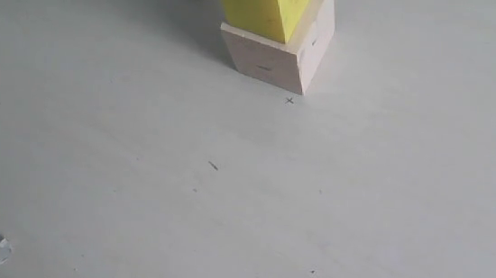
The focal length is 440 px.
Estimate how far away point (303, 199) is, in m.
0.444
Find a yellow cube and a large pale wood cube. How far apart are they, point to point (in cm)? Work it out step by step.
Yellow cube: at (271, 18), depth ≈ 36.7 cm
Large pale wood cube: at (288, 66), depth ≈ 42.1 cm
Difference across the image ≈ 2.9 cm
Depth difference = 42.1 − 36.7 = 5.4 cm
Distance = √(difference across the image² + depth difference²) = √(2.9² + 5.4²) = 6.1 cm
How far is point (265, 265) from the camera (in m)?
0.436
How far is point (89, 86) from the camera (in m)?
0.527
